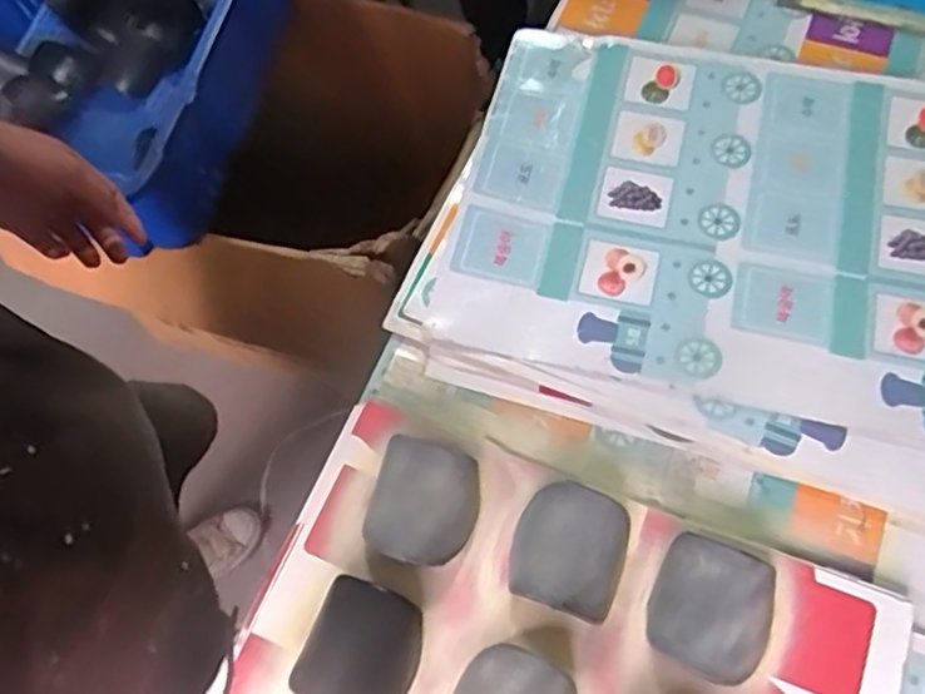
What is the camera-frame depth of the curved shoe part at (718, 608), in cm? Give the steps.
Edge pixels: (742, 550), (693, 673)
True span parallel to the image plane ≈ 9.8 cm
Span in pixels = √((742 − 693)² + (673 − 550)²) = 132 px
Focal length ≈ 800 px
Distance = focal length × true span / span in pixels = 800 × 9.8 / 132 = 59.4 cm
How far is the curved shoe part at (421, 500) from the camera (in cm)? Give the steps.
Edge pixels: (441, 442), (403, 563)
True span parallel to the image plane ≈ 10.0 cm
Span in pixels = √((441 − 403)² + (563 − 442)²) = 127 px
Distance = focal length × true span / span in pixels = 800 × 10.0 / 127 = 63.0 cm
